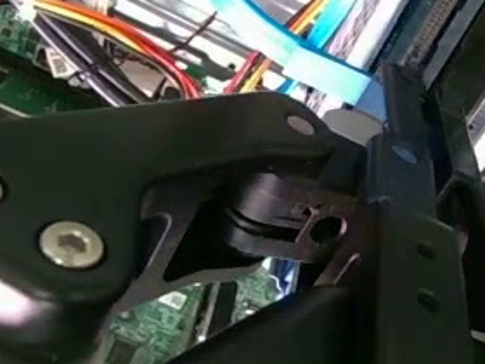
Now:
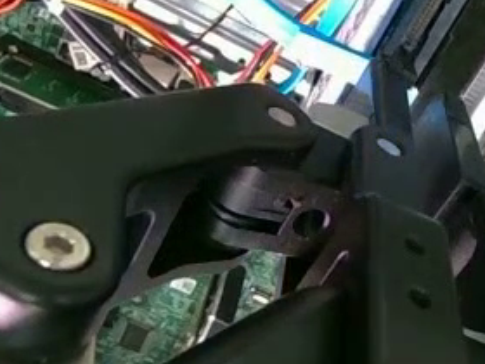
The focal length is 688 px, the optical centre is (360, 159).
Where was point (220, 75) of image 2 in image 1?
[209, 81]
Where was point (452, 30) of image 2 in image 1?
[463, 39]
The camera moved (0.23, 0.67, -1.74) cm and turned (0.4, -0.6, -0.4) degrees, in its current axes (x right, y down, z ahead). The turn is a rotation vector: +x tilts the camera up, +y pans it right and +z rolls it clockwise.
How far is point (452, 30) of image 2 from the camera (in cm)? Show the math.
Same point in image 1: (463, 39)
Lens distortion: small
With the camera's turn undone = (463, 39) rotated by (-0.4, 0.6, 0.4) degrees = (471, 44)
Shift in x = 471 - 452 = 19 px
Pixels from centre = 471 - 360 = 111 px
Depth = (focal length * move right - pixels from centre * move ahead) / shift = (688 * 0.23 - 111 * (-1.74)) / 19 = (158.24 - (-193.14)) / 19 = 351.38 / 19 = 18.5 cm
